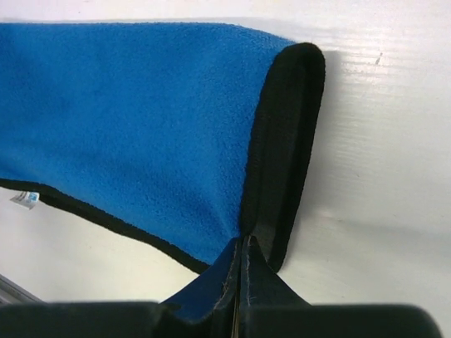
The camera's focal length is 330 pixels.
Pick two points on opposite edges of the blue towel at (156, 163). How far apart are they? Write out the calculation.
Physical size ≈ 13.8 cm
Endpoints: (156, 23), (156, 246)
Size in pixels = 246 − 23 = 223 px
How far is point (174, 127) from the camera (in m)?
0.180
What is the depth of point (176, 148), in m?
0.181
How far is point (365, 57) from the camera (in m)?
0.146
